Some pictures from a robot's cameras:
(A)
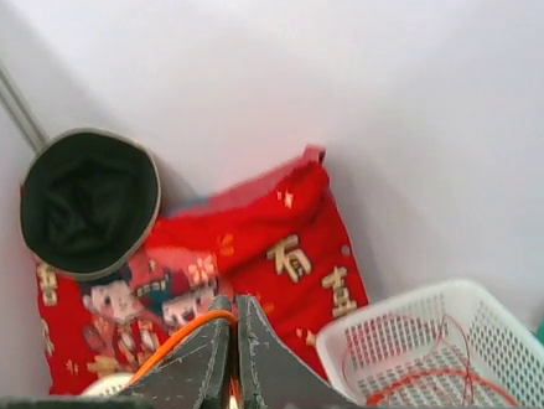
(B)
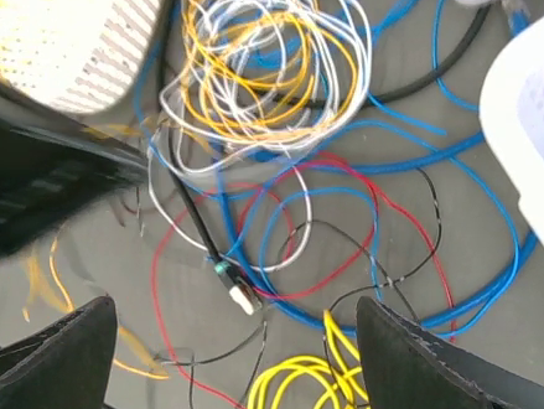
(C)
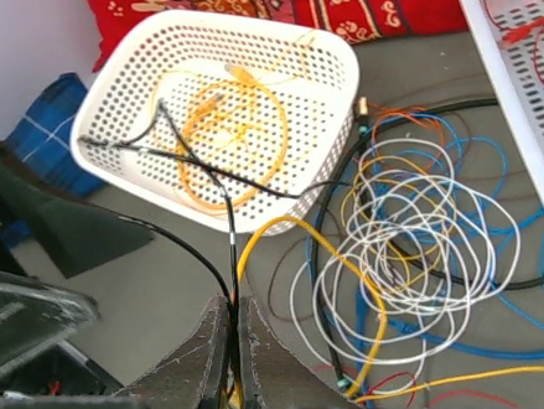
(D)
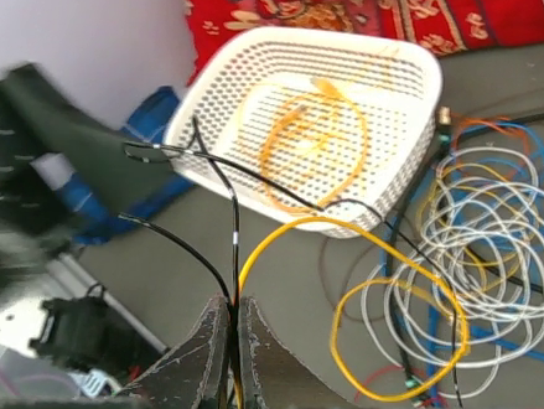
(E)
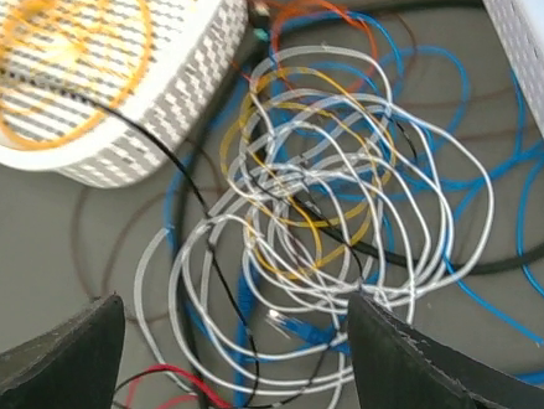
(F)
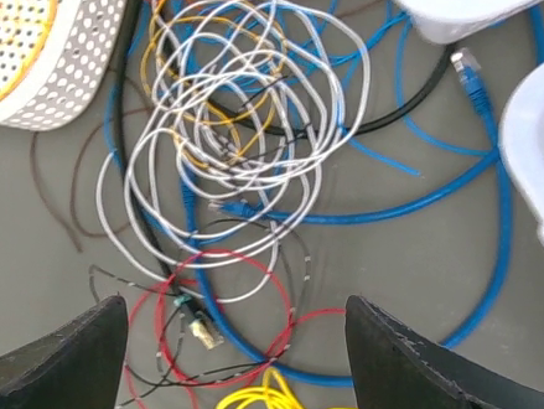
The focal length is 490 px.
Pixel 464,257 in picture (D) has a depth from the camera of 0.493m.
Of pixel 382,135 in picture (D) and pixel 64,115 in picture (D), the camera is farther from pixel 382,135 in picture (D).
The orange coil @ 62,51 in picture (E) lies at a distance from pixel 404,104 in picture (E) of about 0.288m.
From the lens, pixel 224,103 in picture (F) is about 0.362m away.
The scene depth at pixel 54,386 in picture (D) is 0.700m.
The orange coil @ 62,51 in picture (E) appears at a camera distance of 0.416m.
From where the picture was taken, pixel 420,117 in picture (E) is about 0.326m away.
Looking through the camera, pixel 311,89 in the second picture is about 0.356m away.
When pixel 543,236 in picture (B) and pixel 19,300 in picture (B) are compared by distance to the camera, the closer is pixel 543,236 in picture (B).
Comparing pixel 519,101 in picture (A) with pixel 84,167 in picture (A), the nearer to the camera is pixel 519,101 in picture (A).
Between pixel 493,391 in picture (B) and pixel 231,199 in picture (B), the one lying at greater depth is pixel 231,199 in picture (B).
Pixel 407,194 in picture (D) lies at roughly 0.559m from the camera.
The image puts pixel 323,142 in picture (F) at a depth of 0.342m.
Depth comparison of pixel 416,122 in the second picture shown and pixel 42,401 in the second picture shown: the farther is pixel 416,122 in the second picture shown.
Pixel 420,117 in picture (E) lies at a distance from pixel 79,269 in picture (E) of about 0.254m.
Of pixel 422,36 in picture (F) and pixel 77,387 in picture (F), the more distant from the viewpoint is pixel 422,36 in picture (F).
